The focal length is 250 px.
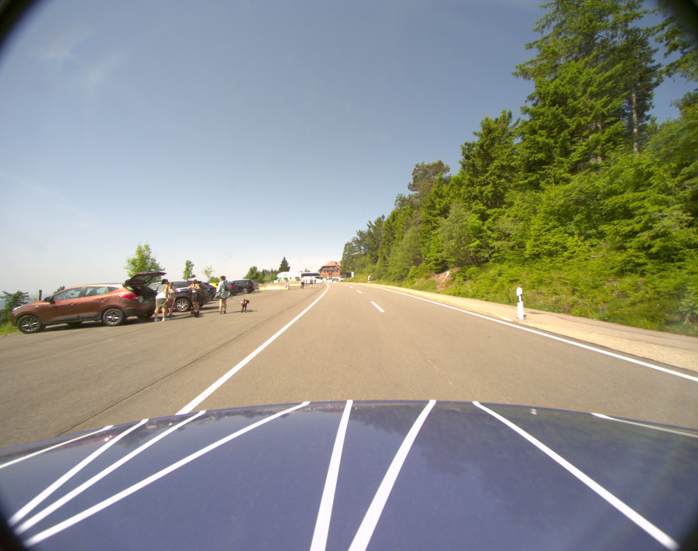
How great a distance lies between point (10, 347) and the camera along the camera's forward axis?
7.39 meters

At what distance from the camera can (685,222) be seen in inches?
272

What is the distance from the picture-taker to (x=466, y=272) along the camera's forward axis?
783 inches

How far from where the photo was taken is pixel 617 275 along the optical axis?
908 cm

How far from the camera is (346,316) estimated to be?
9.99 metres

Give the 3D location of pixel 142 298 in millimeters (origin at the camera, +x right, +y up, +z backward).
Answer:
(-9010, -889, -10648)

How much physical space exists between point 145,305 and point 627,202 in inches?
775

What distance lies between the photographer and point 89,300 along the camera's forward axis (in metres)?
9.12

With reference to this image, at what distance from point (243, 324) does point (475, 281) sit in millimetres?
15248

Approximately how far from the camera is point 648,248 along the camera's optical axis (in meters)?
8.49

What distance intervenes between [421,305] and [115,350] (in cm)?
1191

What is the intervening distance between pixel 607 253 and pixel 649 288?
314 cm

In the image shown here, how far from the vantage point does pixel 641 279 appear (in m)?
8.49

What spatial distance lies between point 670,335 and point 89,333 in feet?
58.9

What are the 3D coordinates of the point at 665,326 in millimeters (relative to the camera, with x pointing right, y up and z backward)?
(8411, -1284, -6550)

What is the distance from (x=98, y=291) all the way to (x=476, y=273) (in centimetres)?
2180

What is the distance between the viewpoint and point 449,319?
29.7ft

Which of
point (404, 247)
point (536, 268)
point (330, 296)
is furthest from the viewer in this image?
point (404, 247)

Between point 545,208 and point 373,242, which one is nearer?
point 545,208

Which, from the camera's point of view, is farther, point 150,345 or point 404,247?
point 404,247

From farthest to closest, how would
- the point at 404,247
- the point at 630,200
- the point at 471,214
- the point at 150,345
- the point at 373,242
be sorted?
the point at 373,242 → the point at 404,247 → the point at 471,214 → the point at 630,200 → the point at 150,345

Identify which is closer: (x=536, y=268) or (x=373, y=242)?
(x=536, y=268)

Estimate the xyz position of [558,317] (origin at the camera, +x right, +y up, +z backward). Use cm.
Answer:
(792, -149, -934)
